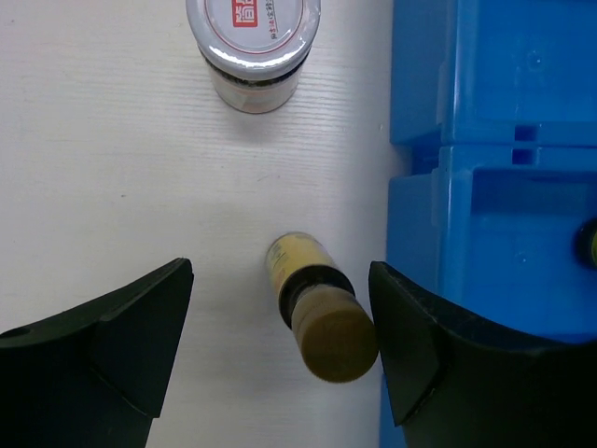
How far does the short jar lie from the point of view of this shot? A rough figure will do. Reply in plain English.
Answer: 17 cm or so.
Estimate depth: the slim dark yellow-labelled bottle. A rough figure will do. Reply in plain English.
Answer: I'd say 13 cm.
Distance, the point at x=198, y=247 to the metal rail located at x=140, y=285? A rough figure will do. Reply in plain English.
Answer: I don't see a metal rail.
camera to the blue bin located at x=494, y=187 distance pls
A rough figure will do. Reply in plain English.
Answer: About 28 cm from the camera.
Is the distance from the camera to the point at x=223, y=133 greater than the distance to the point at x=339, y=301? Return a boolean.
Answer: true
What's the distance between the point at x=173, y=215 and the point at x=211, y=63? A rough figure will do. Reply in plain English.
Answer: The distance is about 12 cm.
